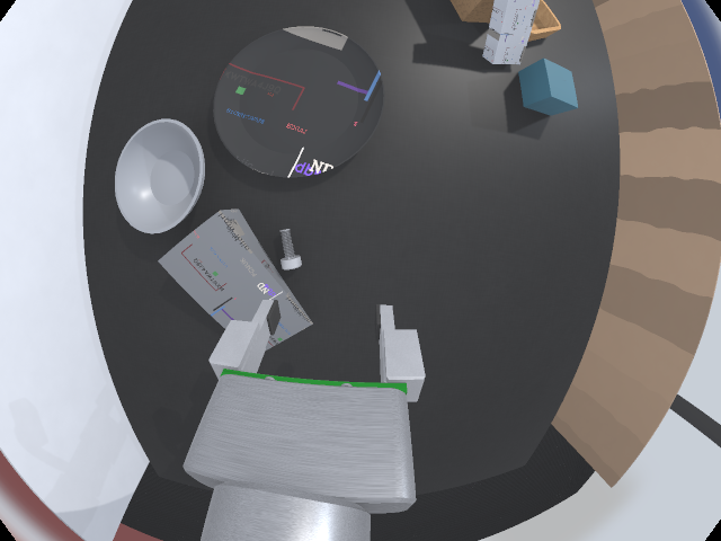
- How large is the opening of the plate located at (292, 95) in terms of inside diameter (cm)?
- about 16.1 centimetres
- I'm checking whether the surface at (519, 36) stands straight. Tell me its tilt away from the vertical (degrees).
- about 36 degrees
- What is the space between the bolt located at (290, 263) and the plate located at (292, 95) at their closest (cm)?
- about 4.7 centimetres
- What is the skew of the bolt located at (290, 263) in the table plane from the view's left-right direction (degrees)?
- about 82 degrees
